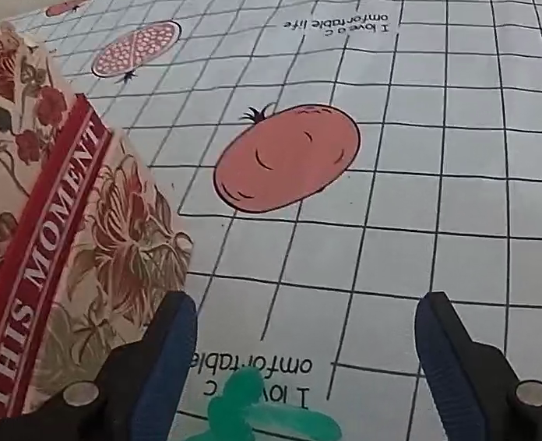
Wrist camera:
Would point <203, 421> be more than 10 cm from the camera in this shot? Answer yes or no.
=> Yes
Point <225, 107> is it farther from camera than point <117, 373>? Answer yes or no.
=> Yes
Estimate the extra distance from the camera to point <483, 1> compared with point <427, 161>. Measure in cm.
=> 5.8
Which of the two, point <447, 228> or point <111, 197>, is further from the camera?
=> point <447, 228>
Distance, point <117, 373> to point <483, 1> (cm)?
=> 29.1
